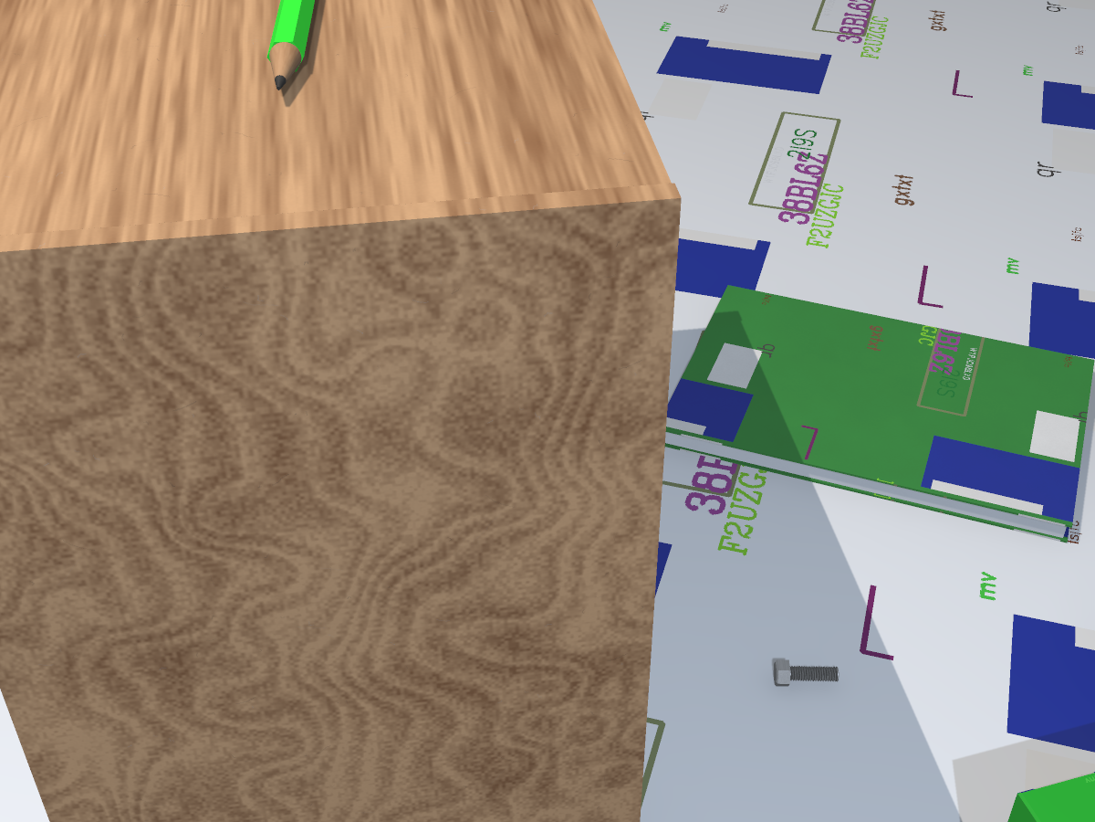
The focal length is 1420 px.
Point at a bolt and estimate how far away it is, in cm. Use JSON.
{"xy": [801, 673], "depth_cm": 55.0}
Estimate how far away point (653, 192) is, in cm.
31.7
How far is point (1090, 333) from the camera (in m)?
0.736
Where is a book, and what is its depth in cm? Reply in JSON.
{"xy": [888, 410], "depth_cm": 67.1}
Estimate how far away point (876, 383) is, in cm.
68.8
